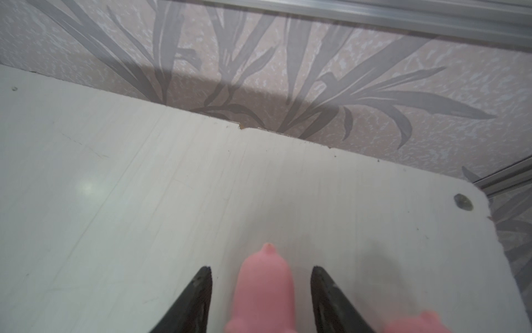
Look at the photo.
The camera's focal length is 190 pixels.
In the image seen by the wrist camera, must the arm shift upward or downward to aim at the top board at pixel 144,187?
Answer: up
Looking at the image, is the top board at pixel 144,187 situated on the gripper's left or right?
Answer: left
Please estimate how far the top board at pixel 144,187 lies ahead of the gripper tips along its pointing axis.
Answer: 0.053 metres
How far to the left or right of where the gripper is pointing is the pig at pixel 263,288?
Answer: 0.003 metres to the right
